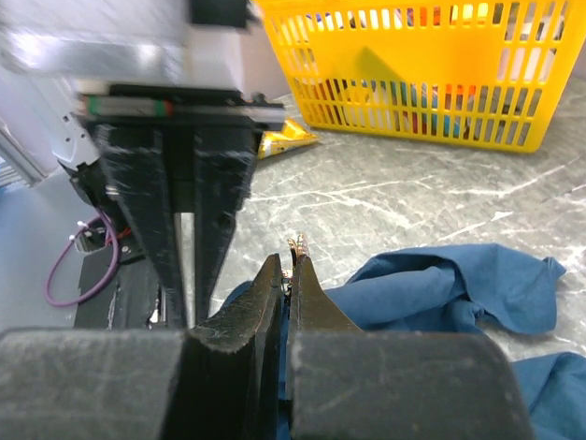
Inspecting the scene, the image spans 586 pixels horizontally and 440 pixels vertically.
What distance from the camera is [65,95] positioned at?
444 mm

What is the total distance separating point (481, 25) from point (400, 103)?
0.15 meters

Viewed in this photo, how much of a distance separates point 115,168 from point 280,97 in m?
0.72

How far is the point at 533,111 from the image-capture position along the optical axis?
1.474 feet

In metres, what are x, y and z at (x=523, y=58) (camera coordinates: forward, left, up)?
(0.404, -0.262, 0.183)

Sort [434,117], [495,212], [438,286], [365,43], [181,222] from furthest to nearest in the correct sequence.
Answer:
[434,117] > [365,43] > [495,212] > [438,286] > [181,222]

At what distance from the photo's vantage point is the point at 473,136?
51.8 cm

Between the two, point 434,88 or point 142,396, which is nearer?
point 142,396

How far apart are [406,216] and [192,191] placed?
0.38 meters

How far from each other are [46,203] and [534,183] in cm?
84.8

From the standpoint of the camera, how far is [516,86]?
432mm

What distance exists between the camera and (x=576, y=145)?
1.621 feet

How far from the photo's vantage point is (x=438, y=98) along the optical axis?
0.50 metres

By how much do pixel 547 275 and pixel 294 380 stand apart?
40.9cm

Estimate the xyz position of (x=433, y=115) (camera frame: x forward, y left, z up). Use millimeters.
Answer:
(527, -204, 152)

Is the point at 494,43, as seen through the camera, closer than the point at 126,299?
Yes

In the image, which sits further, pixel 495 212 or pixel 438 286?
pixel 495 212

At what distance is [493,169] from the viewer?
502 mm

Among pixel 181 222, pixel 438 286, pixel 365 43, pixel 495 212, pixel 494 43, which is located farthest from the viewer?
pixel 365 43

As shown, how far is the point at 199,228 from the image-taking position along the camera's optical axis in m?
0.16

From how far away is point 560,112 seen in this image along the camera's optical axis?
0.55 m

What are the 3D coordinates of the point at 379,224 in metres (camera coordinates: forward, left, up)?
(0.487, -0.116, -0.006)
